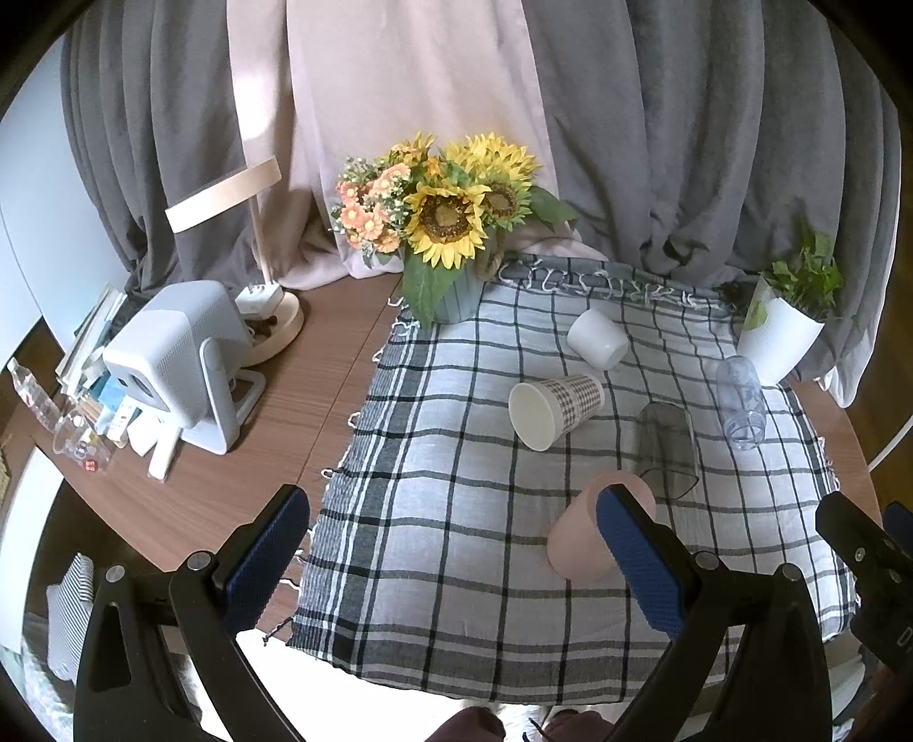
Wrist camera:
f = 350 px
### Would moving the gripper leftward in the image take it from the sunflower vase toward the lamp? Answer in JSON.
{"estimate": "yes"}

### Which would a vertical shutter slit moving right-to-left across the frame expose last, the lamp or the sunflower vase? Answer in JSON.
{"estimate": "the lamp"}

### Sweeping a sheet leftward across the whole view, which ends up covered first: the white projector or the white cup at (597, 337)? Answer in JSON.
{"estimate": "the white cup"}

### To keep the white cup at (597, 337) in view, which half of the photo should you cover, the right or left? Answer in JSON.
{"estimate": "left"}

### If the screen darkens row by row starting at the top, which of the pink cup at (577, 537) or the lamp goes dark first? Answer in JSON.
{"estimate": "the lamp"}

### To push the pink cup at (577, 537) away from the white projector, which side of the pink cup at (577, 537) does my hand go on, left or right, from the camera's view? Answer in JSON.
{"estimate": "left"}

